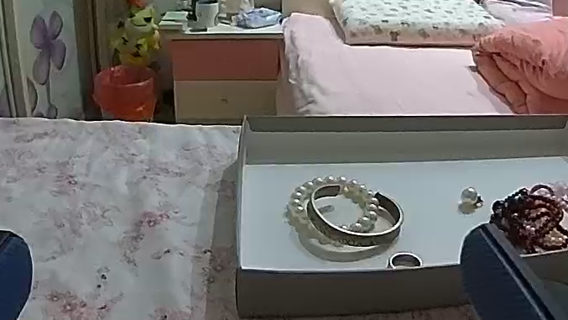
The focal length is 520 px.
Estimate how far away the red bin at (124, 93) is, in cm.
215.5
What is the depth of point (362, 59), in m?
1.736
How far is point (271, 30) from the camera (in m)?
2.052
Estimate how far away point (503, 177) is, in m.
0.394
